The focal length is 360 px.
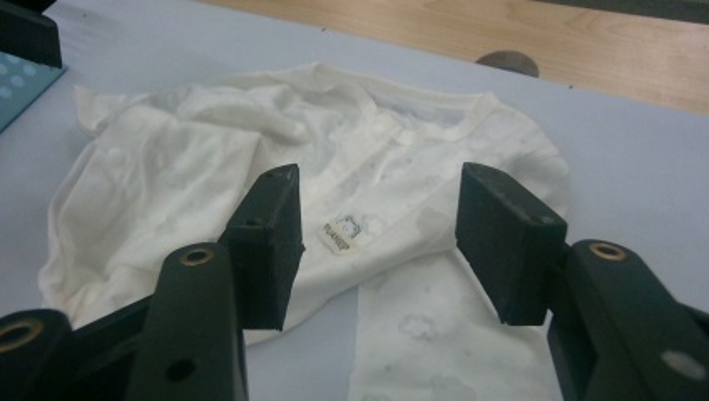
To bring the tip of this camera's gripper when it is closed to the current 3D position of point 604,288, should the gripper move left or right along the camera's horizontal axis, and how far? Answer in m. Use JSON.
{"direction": "right", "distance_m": 0.034}

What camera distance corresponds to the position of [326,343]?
0.192 metres

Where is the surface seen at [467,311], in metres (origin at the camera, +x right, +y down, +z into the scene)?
(0.057, 0.056, 0.182)

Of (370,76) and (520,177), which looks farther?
(370,76)

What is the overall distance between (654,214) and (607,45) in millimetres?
149

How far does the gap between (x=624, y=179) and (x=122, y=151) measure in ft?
0.931

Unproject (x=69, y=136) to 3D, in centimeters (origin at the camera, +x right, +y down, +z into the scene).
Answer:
(-26.0, -5.9, 33.0)

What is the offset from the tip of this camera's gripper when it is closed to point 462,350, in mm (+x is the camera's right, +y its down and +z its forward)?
(42, 64, 57)

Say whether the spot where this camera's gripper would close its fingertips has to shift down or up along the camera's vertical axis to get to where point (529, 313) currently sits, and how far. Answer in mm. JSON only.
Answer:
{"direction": "down", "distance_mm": 19}

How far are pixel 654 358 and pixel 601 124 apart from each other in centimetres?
20.9

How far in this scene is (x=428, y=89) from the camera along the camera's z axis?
0.845ft

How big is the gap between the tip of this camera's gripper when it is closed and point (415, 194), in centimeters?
11.0

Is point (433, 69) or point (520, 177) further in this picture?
point (433, 69)

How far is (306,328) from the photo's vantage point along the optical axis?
7.80 inches

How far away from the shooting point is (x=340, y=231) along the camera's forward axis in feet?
0.718

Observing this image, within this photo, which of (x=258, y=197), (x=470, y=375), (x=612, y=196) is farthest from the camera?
(x=612, y=196)

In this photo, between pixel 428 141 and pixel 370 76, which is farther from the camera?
pixel 370 76

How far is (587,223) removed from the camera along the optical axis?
190mm

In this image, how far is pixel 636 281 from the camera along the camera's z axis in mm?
62

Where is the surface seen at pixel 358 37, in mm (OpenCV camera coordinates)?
(4, -135, 301)

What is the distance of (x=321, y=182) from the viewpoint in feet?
0.786

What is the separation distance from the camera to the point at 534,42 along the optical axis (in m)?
0.284

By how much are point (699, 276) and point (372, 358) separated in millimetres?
159

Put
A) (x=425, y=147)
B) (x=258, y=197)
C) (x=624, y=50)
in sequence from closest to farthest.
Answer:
(x=258, y=197)
(x=425, y=147)
(x=624, y=50)

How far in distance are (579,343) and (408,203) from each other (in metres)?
0.152

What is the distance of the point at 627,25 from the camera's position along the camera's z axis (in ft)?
0.884

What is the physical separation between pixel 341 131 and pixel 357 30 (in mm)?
137
